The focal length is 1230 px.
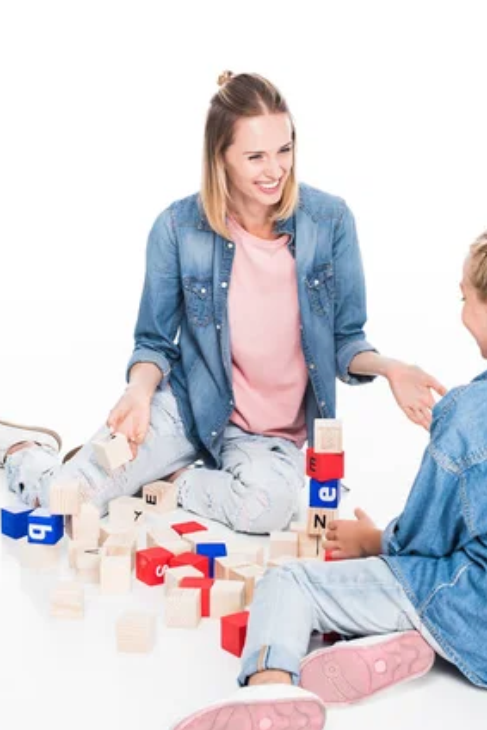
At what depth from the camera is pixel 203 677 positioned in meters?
2.22

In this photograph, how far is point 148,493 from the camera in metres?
3.09

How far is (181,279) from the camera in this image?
3.13 m

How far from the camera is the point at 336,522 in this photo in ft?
8.01

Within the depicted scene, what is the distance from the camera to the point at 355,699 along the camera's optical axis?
2075 mm

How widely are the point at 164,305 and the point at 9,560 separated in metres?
0.76

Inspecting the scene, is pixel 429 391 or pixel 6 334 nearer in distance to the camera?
pixel 429 391

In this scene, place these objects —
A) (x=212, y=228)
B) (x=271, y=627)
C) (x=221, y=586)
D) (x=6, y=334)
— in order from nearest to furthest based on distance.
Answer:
(x=271, y=627)
(x=221, y=586)
(x=212, y=228)
(x=6, y=334)

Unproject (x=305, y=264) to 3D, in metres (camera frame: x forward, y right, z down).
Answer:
(3.06, 0.15, -0.25)

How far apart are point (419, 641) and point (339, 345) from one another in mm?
1158

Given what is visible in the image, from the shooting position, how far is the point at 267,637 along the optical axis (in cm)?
206

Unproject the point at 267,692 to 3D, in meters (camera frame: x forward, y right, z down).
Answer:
(1.91, 0.04, 0.51)

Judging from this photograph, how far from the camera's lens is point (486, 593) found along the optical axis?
205cm

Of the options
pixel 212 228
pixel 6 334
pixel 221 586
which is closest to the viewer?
pixel 221 586

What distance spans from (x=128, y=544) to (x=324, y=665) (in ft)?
2.56

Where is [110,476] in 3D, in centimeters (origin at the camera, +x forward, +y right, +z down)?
(306, -33, 27)

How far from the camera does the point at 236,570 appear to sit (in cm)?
257

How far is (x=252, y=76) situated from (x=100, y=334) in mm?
2049

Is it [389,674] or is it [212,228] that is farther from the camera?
[212,228]

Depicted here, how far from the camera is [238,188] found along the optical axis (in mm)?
3038

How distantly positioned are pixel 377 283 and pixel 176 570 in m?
2.89

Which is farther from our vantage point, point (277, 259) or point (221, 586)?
point (277, 259)

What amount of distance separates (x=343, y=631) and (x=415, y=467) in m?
1.29
